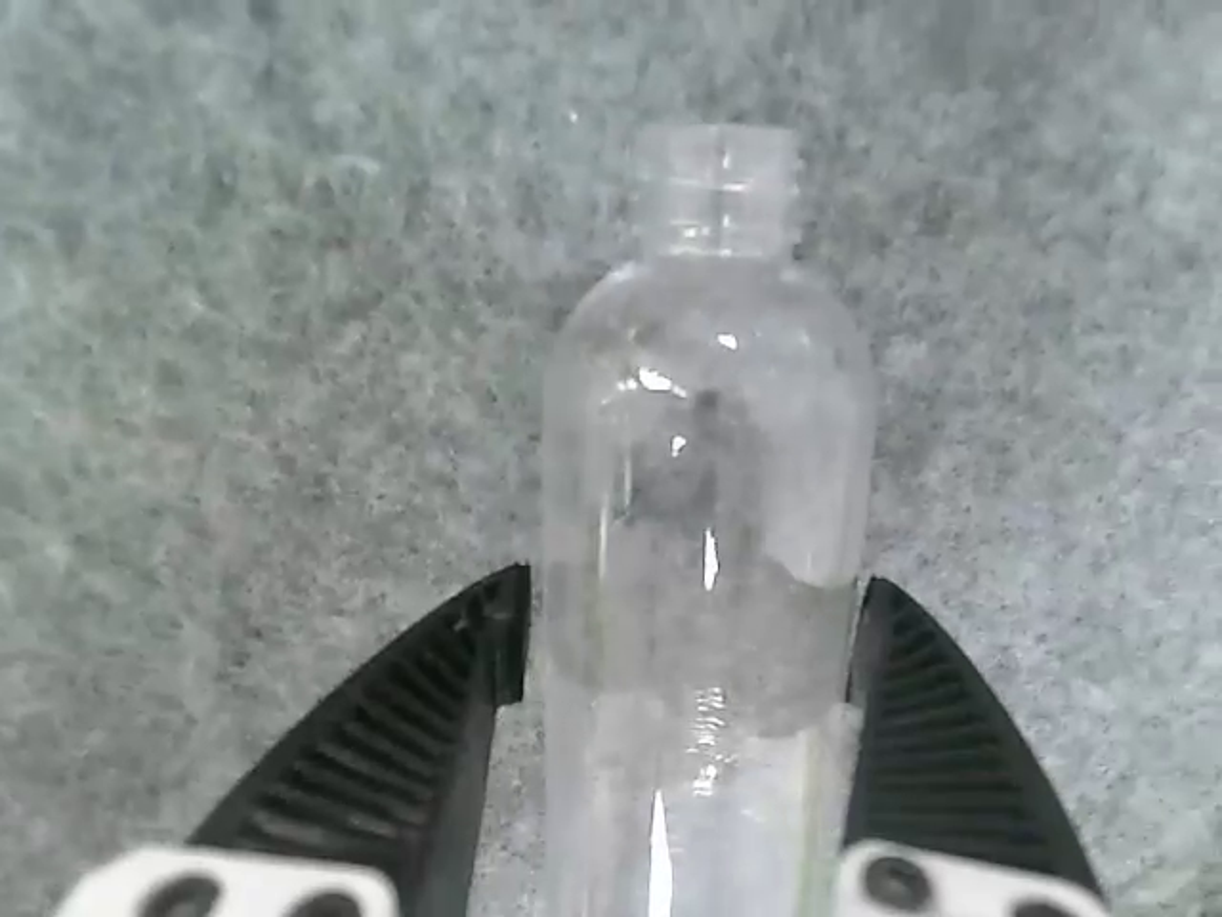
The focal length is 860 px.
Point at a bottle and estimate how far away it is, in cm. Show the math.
Position in the image: (711, 392)
Opposite edges: (544, 520), (863, 523)
Size in the image = sqrt((863 - 544)^2 + (523 - 520)^2) = 319 px
Physical size: about 5.1 cm
Distance from the camera = focal length * physical size / size in the image = 860 * 5.1 / 319 = 13.7 cm
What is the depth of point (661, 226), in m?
0.126
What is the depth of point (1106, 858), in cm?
17.7
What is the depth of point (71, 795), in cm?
13.8
